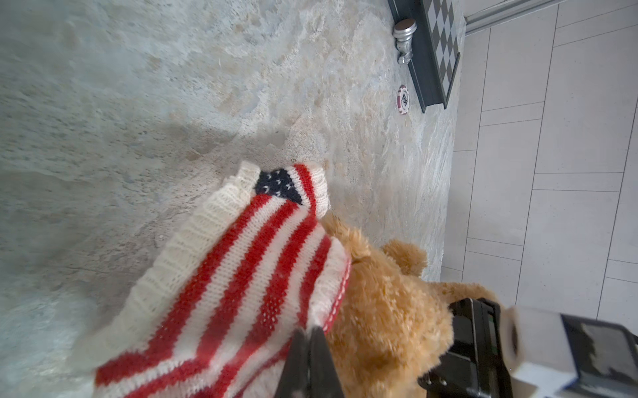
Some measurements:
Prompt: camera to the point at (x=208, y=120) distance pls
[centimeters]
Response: 14.9 cm

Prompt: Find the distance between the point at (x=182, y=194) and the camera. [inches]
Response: 5.6 in

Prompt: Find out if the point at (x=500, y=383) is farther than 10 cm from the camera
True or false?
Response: true

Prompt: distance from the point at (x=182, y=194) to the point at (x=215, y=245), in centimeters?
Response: 5.6 cm

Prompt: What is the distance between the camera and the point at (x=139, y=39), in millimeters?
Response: 120 mm

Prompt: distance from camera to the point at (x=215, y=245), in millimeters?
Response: 108 mm

